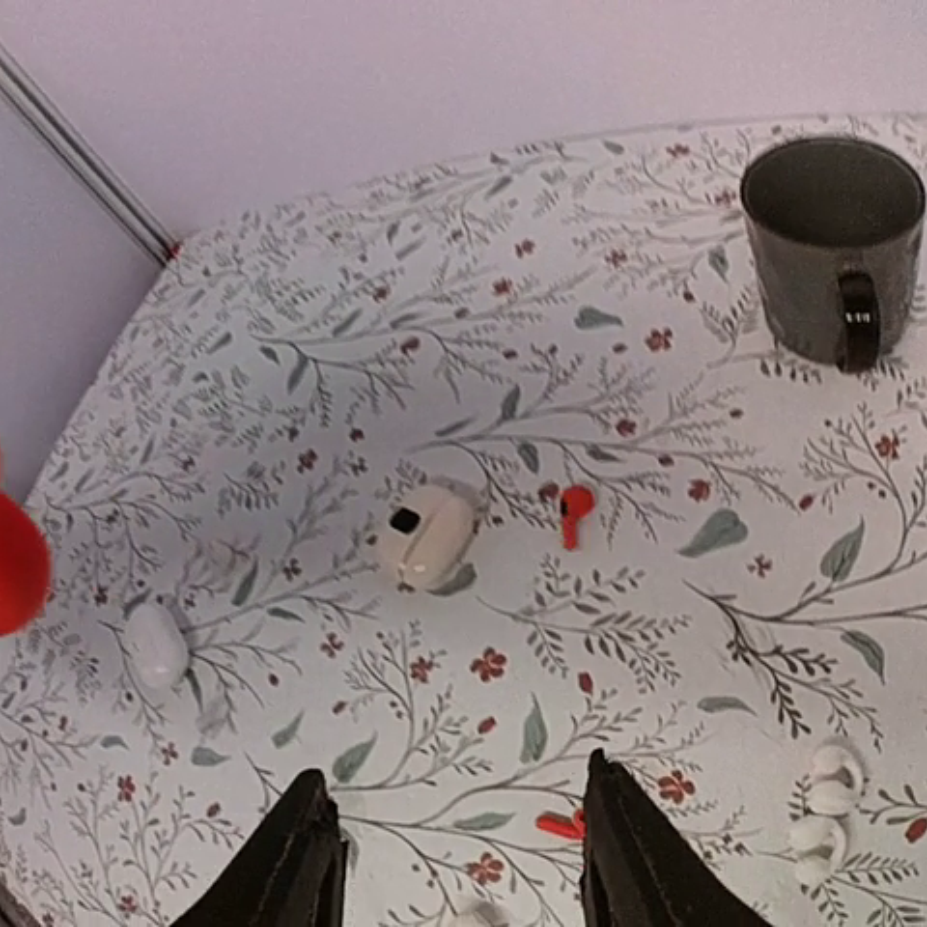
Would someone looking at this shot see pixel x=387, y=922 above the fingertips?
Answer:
no
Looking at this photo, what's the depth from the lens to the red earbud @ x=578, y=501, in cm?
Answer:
32.5 centimeters
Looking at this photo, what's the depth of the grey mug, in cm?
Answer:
28.5 centimeters
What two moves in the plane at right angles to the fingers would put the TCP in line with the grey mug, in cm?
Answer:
19.8 centimeters to the right, 8.7 centimeters up
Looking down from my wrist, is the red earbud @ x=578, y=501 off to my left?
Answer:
no
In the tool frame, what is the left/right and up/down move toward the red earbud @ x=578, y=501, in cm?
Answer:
6.4 centimeters to the right, 7.0 centimeters down
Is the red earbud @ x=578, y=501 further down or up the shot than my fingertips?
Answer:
up
